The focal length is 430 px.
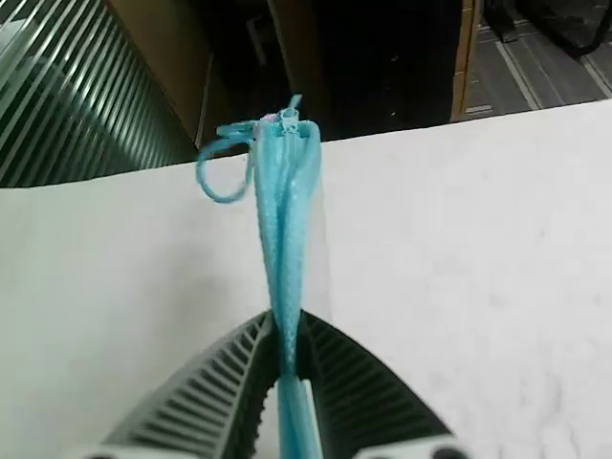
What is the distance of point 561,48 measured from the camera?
5.082ft

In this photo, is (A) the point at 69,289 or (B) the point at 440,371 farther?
(A) the point at 69,289

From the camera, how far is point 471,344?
29.9 centimetres

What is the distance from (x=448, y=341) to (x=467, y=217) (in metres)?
0.11

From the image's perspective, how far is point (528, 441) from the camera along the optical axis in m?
0.26

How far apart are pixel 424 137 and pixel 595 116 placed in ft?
0.48

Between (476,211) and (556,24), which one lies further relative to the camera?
(556,24)

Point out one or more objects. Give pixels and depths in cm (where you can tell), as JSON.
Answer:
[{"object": "counter", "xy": [478, 240], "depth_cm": 34.2}, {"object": "pouch", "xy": [288, 230]}]

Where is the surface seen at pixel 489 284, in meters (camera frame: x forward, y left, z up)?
(0.320, -0.135, -0.040)

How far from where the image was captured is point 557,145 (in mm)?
375

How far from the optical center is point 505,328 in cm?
30.0

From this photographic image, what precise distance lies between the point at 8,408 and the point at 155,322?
0.442ft

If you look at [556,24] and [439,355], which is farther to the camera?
[556,24]

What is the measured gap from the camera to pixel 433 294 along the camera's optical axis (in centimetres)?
32.5

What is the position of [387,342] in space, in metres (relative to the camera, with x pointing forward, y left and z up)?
(0.313, -0.059, -0.082)

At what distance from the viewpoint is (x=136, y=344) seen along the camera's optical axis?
355 millimetres

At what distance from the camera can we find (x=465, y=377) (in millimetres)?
289

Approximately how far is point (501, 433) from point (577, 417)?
0.05m
